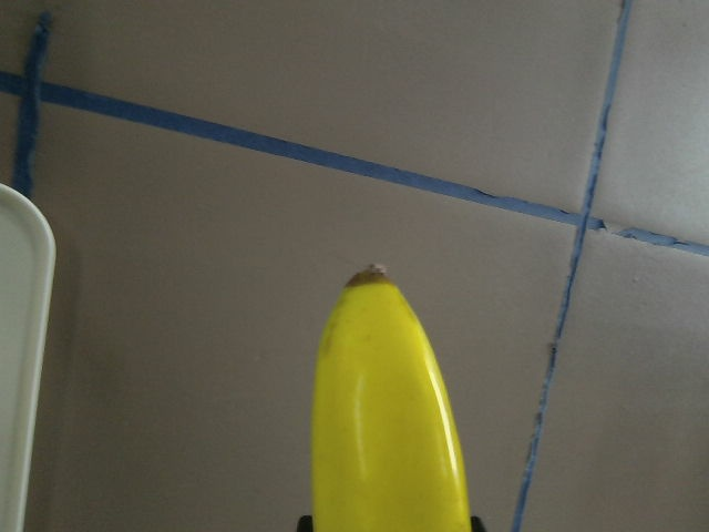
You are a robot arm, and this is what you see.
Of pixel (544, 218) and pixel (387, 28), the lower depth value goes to pixel (387, 28).
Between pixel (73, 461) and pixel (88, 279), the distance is 112 millimetres.
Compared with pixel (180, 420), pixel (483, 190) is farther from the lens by 68 millimetres.
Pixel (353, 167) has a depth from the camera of 351 millimetres.
